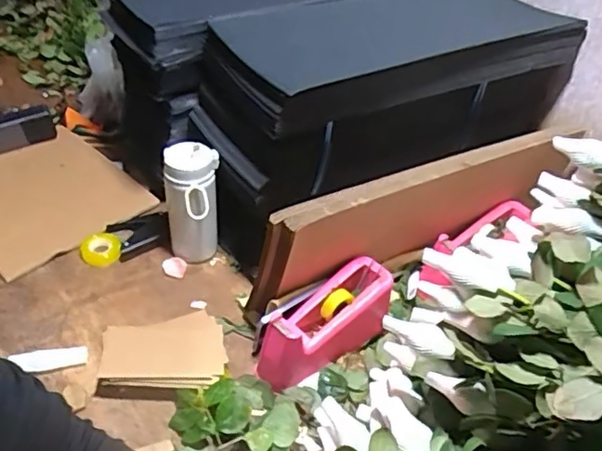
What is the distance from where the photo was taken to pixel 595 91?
0.956 metres

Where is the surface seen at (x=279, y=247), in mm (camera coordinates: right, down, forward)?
(-27, 27, 723)

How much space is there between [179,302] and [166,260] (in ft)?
0.287

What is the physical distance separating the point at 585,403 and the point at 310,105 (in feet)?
1.412

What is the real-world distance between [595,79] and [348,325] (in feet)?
1.894

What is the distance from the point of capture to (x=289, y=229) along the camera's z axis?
692 mm

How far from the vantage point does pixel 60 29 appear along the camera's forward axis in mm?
1477

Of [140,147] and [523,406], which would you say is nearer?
[523,406]

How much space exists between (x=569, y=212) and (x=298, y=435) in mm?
411

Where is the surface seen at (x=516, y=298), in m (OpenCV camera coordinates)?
(0.219, 0.074, 0.601)

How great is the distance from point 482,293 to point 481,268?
1.55 inches

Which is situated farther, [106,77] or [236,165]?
[106,77]

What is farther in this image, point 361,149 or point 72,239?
point 72,239

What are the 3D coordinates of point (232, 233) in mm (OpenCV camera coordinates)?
(-113, 13, 966)

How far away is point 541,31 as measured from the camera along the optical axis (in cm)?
88.4

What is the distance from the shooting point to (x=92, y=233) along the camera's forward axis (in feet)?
3.081

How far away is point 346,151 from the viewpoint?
2.693 ft

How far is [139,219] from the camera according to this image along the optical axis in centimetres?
96.7

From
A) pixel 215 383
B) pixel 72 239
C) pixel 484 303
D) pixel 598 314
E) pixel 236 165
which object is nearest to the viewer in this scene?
pixel 598 314

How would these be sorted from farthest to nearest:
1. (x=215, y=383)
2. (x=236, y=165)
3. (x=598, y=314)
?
(x=236, y=165) → (x=215, y=383) → (x=598, y=314)

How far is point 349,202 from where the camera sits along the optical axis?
2.384 ft

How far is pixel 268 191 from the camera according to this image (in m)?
0.821
